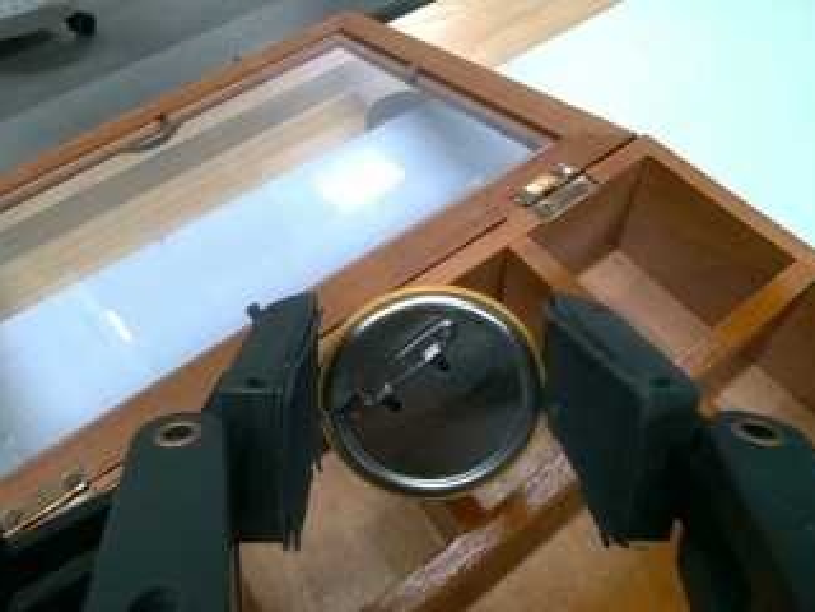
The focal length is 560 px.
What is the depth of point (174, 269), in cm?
23.4
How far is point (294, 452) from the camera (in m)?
0.078
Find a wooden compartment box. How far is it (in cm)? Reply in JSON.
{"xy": [793, 342], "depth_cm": 17.7}
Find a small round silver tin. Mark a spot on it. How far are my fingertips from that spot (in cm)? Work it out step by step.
Where the fingertips would meet: pixel (421, 343), depth ≈ 11.4 cm
Small round silver tin: pixel (431, 383), depth ≈ 9.7 cm
Ahead = object depth − fingertip depth = 9.7 − 11.4 = -1.7 cm
Right of the fingertips ≈ 0.0 cm
Down from the fingertips ≈ 0.6 cm
Total distance = √(ahead² + right² + down²) = √((-1.7)² + 0.0² + 0.6²) = 1.8 cm
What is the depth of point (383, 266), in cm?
17.3
